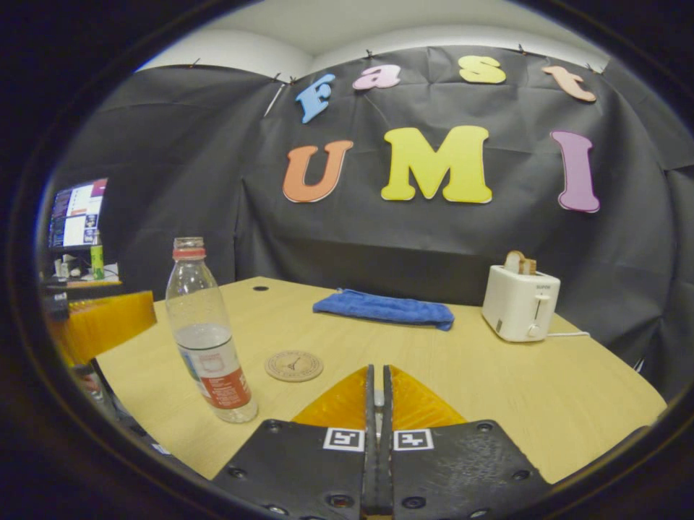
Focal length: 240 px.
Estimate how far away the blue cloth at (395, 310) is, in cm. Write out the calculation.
Physical span ~ 34.9 cm
Endpoints: (322, 299), (454, 319)
Span in pixels = sqrt((454 - 322)**2 + (319 - 299)**2) = 134 px
Distance from the camera = focal length * physical span / span in pixels = 240 * 34.9 / 134 = 62.5 cm
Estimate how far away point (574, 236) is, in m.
0.532
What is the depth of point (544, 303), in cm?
41.3
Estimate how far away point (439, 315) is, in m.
0.549
